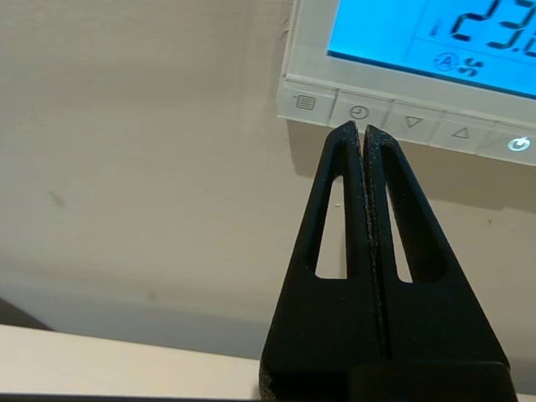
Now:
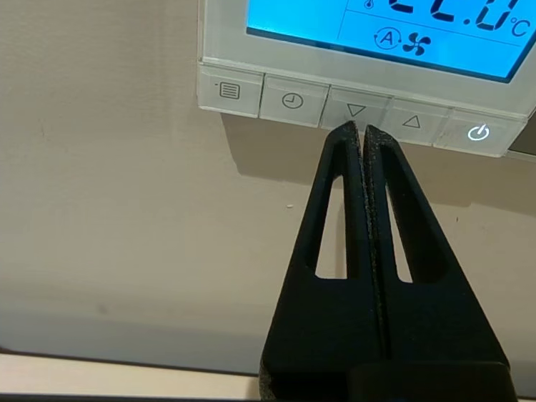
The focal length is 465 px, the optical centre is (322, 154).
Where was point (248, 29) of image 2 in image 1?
[329, 52]
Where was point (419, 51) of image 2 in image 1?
[473, 73]
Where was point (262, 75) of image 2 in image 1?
[336, 90]
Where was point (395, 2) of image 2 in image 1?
[456, 32]
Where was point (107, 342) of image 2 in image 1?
[151, 329]
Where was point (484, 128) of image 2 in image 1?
[524, 140]
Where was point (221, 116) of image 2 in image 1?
[287, 123]
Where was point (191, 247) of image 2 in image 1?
[243, 241]
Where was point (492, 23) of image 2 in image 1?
out of view
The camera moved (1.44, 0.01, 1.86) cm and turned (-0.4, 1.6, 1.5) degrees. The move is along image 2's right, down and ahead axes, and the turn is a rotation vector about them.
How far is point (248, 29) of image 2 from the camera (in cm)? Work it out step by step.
Same point in image 1: (329, 52)
Lens distortion: small
With the camera's turn undone = (329, 52) rotated by (0.4, -1.6, -1.5) degrees = (313, 49)
Shift in x = 313 − 248 = 65 px
Pixels from centre = 313 − 322 = -9 px
Depth = (focal length × move right − pixels from centre × move ahead) / shift = (465 × 1.44 − (-9) × 1.86) / 65 = (669.6 − (-16.74)) / 65 = 686.34 / 65 = 10.6 cm
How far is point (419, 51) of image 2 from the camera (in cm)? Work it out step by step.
Same point in image 1: (473, 73)
Lens distortion: small
With the camera's turn undone = (473, 73) rotated by (0.4, -1.6, -1.5) degrees = (457, 67)
Shift in x = 457 − 419 = 38 px
Pixels from centre = 457 − 322 = 135 px
Depth = (focal length × move right − pixels from centre × move ahead) / shift = (465 × 1.44 − 135 × 1.86) / 38 = (669.6 − 251.1) / 38 = 418.5 / 38 = 11.0 cm
